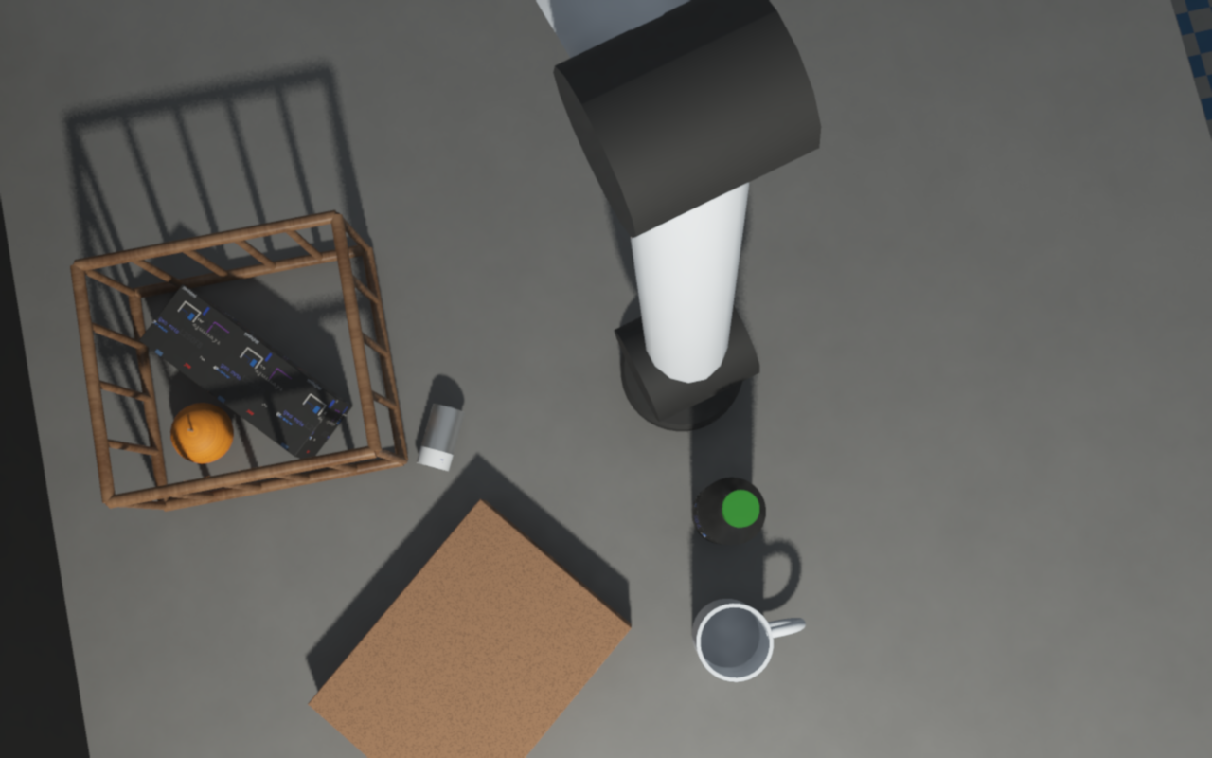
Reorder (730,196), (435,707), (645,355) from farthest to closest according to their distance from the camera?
(435,707) → (645,355) → (730,196)

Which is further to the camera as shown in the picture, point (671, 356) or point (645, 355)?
point (645, 355)

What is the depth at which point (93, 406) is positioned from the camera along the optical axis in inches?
44.28

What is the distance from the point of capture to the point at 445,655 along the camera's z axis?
1.19 meters

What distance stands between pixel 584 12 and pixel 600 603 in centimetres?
69.3

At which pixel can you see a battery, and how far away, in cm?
[440,437], 122.8 cm

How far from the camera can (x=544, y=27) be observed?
4.307ft

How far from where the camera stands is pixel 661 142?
574mm

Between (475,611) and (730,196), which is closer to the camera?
(730,196)

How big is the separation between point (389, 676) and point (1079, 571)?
68.0 centimetres

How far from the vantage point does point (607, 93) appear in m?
0.57

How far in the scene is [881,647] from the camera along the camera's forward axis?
1225 mm

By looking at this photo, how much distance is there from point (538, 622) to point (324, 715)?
0.722 feet

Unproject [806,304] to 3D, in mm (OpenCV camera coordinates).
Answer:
(204, -76, 1269)

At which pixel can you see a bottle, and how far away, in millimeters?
(729, 512), 1015 millimeters

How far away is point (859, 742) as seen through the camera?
3.982 ft

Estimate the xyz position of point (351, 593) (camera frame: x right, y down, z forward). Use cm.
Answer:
(-25.3, 21.3, 124.3)

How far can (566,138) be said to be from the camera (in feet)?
4.25

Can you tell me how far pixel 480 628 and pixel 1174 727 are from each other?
0.68 meters
